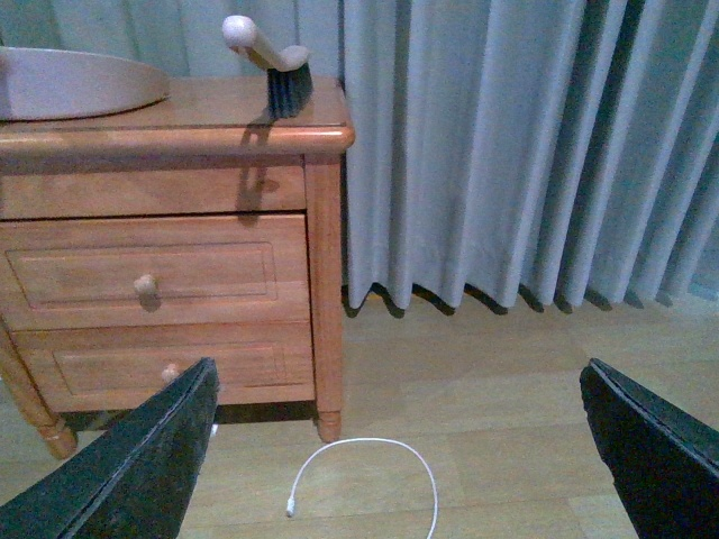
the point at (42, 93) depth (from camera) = 17.5 inches
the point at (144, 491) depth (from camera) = 2.9 inches
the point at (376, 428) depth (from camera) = 30.3 inches
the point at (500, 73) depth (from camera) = 30.0 inches
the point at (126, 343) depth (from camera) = 21.8 inches
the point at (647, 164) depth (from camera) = 32.3 inches
